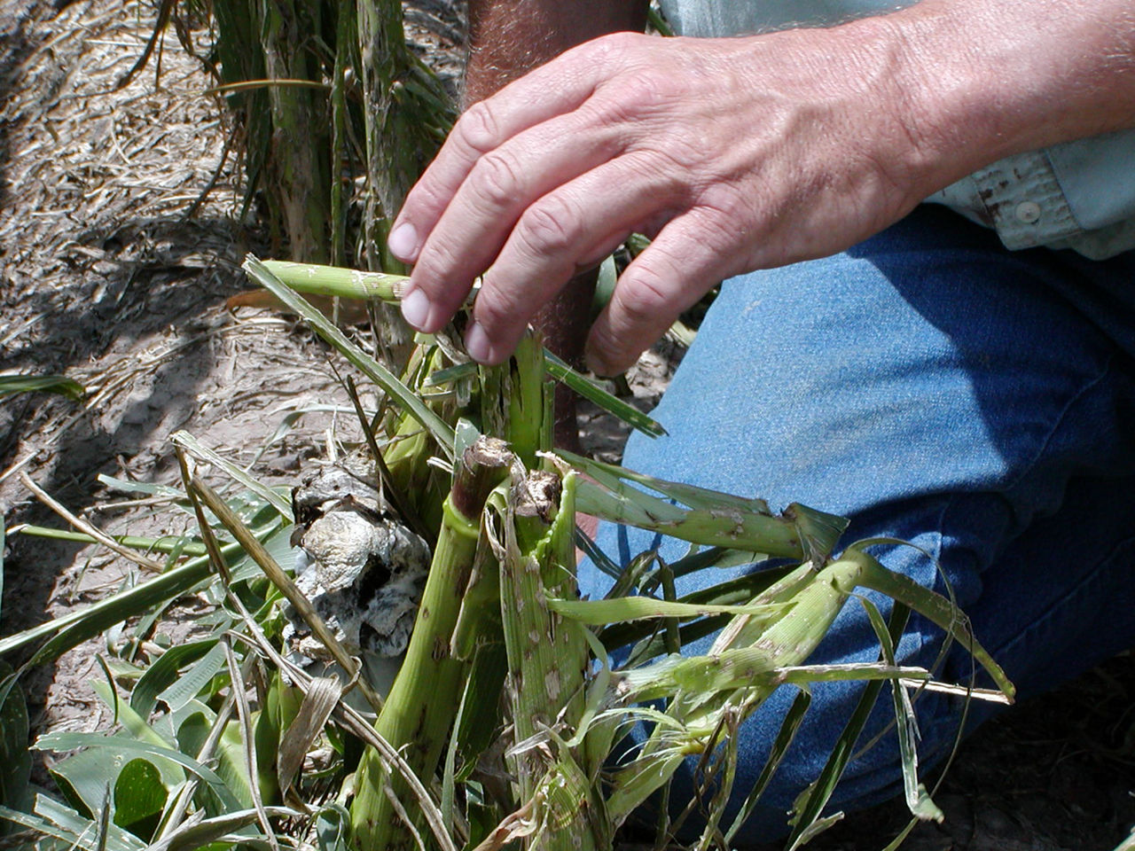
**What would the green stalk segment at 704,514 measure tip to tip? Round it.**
I'd say 4 inches.

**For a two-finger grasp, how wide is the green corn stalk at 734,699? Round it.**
I'd put it at 1 inch.

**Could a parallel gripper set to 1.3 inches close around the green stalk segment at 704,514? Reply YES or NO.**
YES.

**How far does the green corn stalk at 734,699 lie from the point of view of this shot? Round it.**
Maybe 20 inches.

